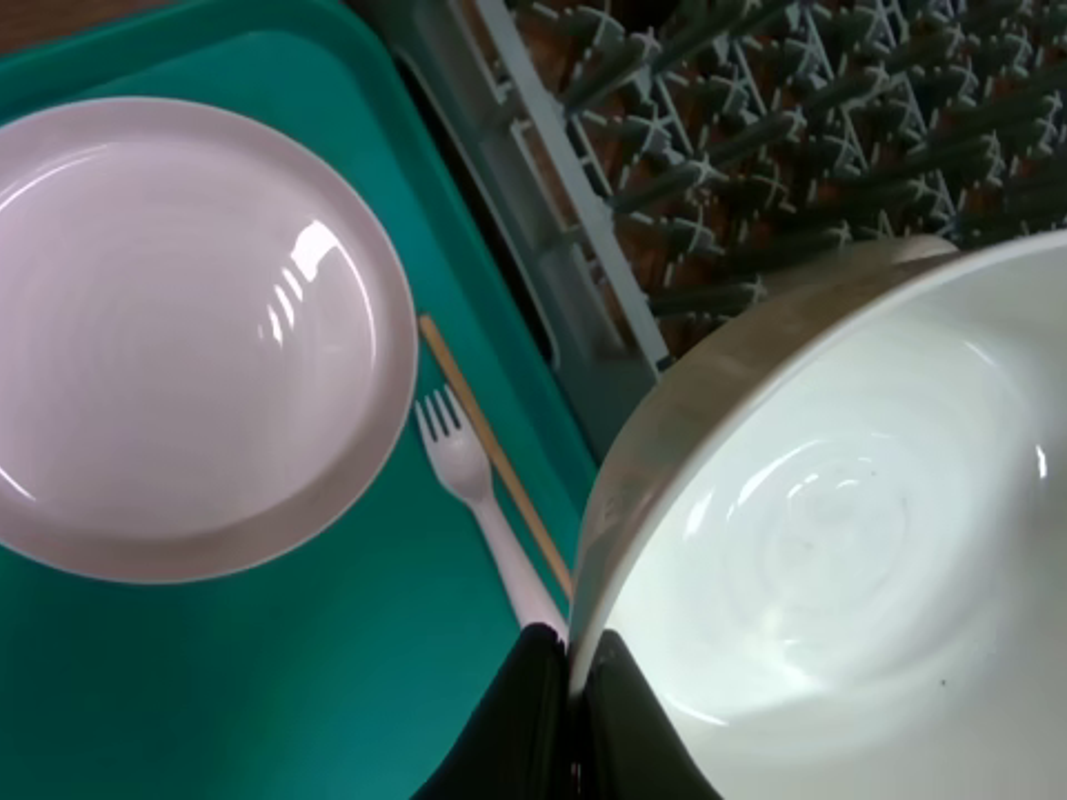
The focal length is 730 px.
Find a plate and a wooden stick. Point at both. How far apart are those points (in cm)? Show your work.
Plate: at (141, 314), depth ≈ 28.6 cm
Wooden stick: at (427, 323), depth ≈ 33.1 cm
Difference across the image ≈ 10.6 cm
Depth difference = 33.1 - 28.6 = 4.5 cm
Straight-line distance = √(difference across the image² + depth difference²) = √(10.6² + 4.5²) = 11.5 cm
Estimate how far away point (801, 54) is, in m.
0.375
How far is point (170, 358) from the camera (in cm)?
29.1
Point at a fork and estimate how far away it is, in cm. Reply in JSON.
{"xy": [447, 436], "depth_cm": 33.6}
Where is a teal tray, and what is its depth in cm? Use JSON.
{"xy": [281, 681], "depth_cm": 31.9}
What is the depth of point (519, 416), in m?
0.353
